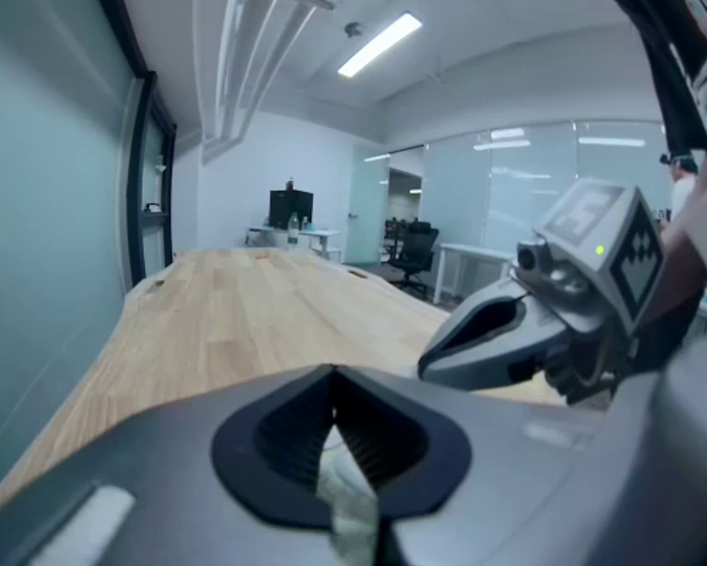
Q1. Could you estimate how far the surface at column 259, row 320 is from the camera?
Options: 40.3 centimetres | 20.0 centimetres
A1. 40.3 centimetres

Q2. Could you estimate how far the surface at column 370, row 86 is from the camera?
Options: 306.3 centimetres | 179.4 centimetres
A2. 306.3 centimetres

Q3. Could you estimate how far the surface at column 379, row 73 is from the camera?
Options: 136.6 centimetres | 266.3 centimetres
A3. 266.3 centimetres

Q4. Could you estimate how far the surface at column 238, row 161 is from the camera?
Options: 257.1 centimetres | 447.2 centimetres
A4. 257.1 centimetres

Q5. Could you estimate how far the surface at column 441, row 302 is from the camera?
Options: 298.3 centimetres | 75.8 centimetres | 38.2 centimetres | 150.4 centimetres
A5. 298.3 centimetres

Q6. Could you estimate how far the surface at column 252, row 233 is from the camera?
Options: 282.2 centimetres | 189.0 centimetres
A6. 282.2 centimetres

